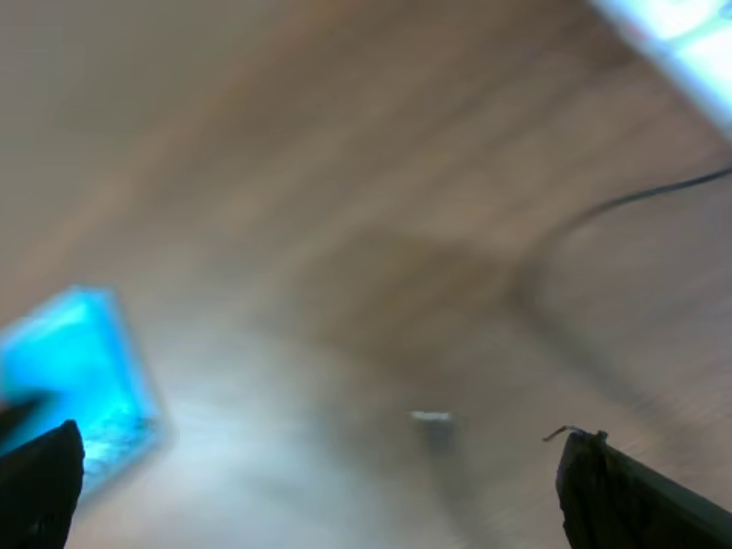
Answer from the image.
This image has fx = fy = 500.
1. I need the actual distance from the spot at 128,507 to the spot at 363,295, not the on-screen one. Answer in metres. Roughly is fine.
It's about 0.34 m.
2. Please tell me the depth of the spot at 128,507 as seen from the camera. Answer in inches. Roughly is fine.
Looks like 20 in.
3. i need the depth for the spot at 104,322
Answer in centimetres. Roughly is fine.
Looks like 24 cm.
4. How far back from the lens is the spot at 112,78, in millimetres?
Roughly 490 mm.
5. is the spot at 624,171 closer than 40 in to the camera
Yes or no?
Yes
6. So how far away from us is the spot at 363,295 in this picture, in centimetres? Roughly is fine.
It's about 46 cm away.
